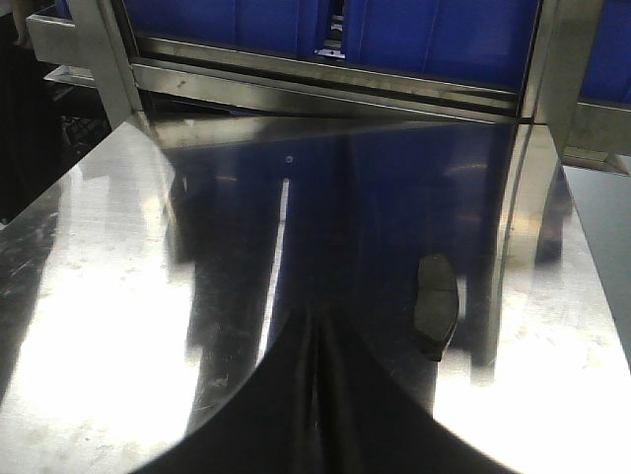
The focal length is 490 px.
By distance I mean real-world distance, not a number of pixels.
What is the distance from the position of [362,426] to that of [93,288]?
44.2 centimetres

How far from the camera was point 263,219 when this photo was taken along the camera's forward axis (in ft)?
1.73

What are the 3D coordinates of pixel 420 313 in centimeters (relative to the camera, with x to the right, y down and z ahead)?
(8.5, 7.5, 39.7)

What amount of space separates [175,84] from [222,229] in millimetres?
327

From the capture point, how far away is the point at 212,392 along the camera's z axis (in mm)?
364

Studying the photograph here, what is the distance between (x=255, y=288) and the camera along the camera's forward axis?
447 millimetres

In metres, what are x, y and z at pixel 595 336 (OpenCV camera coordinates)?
(0.218, 0.090, 0.384)

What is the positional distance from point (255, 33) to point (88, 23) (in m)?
0.24

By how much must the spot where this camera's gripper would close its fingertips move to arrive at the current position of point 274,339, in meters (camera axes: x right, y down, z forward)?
(-0.034, 0.067, 0.280)

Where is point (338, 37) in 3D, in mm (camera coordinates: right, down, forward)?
(37, -293, 781)

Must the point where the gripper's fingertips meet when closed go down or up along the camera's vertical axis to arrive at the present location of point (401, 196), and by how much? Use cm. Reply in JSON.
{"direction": "up", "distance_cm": 5.8}

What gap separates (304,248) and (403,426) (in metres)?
0.42

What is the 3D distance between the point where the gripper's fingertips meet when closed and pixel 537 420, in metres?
0.28

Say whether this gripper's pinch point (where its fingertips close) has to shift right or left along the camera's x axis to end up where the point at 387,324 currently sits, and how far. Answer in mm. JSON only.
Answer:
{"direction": "right", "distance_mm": 60}

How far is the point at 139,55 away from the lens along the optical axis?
746 mm

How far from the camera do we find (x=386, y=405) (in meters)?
0.08

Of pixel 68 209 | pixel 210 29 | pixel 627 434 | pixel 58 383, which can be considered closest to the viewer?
pixel 627 434

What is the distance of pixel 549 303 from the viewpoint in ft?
1.35

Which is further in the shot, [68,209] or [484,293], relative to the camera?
[68,209]

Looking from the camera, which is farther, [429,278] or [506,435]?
[429,278]

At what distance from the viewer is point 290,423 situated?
70 millimetres

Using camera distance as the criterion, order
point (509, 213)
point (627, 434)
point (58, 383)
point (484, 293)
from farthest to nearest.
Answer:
point (509, 213) > point (484, 293) > point (58, 383) > point (627, 434)

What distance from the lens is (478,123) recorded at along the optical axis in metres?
0.67

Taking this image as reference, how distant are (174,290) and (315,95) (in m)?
0.38

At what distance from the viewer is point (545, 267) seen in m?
0.45

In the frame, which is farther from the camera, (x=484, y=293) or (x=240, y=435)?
(x=484, y=293)

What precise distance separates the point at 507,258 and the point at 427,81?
33.4 cm
